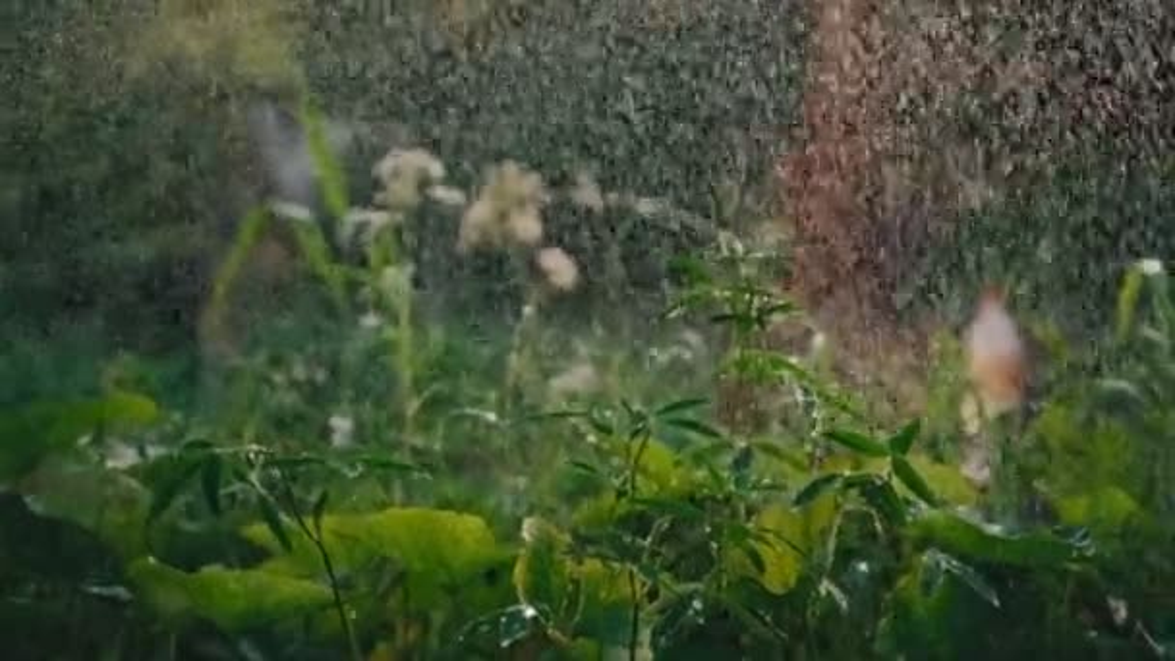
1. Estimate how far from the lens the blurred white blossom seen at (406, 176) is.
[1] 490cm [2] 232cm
[2] 232cm
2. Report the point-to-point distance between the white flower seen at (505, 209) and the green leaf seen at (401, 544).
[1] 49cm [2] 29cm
[2] 29cm
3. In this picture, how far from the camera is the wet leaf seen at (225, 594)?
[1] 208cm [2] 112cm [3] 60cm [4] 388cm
[1] 208cm
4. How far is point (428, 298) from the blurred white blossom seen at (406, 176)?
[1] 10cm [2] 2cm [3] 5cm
[1] 10cm
